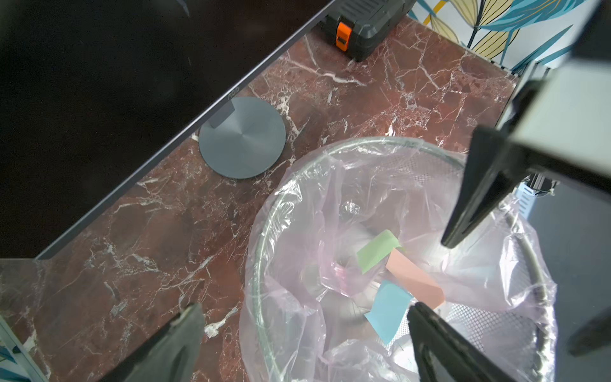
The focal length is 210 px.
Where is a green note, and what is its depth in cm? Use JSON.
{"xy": [385, 242], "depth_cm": 29.8}
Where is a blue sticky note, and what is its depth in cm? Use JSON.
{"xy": [391, 303], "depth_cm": 31.3}
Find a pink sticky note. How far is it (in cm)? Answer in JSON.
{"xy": [417, 281], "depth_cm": 26.0}
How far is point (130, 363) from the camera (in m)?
0.062
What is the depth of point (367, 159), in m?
0.208
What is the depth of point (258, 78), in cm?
55.5
